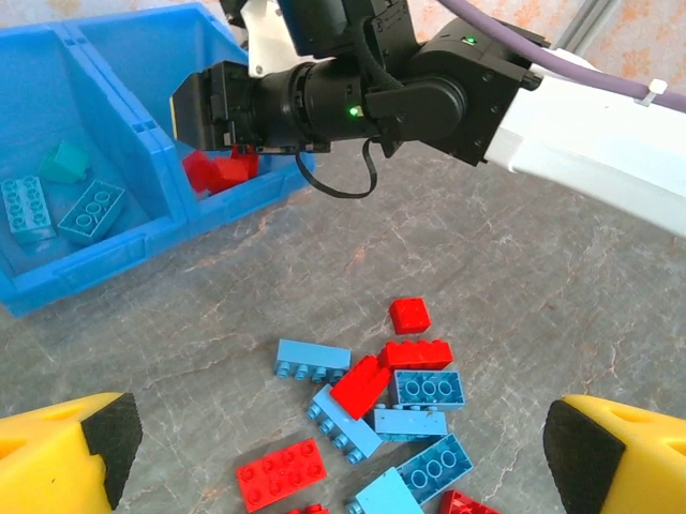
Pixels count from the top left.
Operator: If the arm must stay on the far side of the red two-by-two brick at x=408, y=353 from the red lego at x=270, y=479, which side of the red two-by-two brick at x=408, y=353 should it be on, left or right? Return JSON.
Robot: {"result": "right"}
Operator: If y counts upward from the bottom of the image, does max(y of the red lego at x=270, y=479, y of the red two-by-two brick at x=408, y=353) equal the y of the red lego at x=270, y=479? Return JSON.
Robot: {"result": "no"}
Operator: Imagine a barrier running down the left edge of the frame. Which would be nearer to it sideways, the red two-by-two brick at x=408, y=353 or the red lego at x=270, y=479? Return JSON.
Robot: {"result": "the red lego"}
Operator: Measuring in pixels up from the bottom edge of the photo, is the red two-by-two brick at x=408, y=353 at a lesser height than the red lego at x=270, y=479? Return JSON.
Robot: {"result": "no"}
